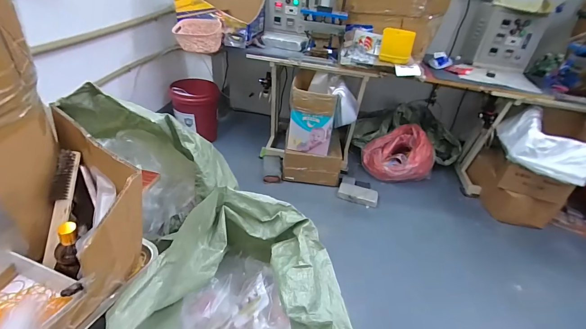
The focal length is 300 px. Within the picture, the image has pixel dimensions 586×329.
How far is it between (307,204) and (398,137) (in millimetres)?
718

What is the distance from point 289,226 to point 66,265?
1.413ft

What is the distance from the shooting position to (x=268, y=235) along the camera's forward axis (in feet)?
2.441

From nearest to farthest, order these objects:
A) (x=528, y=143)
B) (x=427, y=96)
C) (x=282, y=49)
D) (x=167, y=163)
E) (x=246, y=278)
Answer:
(x=246, y=278)
(x=167, y=163)
(x=528, y=143)
(x=282, y=49)
(x=427, y=96)

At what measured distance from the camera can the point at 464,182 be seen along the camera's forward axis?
188.6 centimetres

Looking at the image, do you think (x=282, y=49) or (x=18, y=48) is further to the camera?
(x=282, y=49)

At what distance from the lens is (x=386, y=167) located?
69.72 inches

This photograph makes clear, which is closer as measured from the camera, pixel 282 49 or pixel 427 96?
pixel 282 49

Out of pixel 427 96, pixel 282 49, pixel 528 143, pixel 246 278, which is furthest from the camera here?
pixel 427 96

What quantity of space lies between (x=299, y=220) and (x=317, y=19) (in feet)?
3.952

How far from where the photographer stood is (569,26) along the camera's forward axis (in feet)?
5.309

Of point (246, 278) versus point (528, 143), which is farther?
point (528, 143)

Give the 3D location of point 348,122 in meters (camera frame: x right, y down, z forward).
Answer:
(0.288, -0.222, 1.562)

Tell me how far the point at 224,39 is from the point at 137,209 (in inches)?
54.37

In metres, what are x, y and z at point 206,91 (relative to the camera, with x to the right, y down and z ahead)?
(-0.546, -0.464, 1.896)

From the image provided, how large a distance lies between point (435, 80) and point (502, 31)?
0.445 metres

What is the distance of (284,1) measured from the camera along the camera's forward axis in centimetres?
180.7

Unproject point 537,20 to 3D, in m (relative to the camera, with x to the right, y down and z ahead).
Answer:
(1.354, -0.803, 1.658)

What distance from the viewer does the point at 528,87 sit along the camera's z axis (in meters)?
1.706

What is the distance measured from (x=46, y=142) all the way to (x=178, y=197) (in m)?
0.370

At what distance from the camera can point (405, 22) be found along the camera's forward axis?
56.89 inches

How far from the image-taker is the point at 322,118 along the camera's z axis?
1.563 m

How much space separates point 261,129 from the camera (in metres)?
2.038
